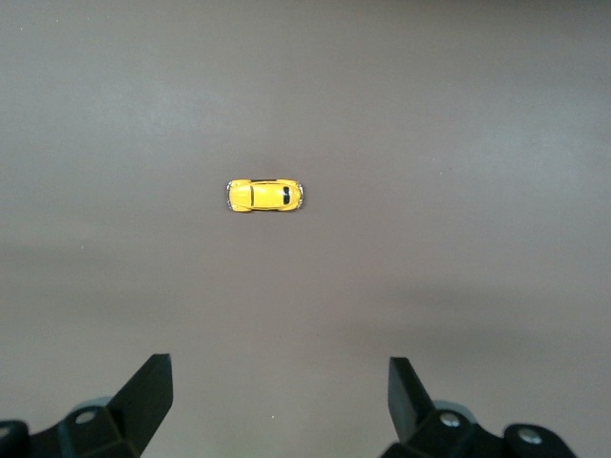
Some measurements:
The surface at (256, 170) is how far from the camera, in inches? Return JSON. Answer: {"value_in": 22}
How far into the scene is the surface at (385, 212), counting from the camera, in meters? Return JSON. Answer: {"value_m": 0.56}
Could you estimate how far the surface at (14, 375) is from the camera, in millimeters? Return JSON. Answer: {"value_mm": 606}
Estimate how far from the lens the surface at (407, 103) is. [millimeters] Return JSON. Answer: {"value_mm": 544}
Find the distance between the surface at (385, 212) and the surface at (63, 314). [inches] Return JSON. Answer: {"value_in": 21}
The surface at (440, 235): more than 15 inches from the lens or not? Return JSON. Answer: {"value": true}
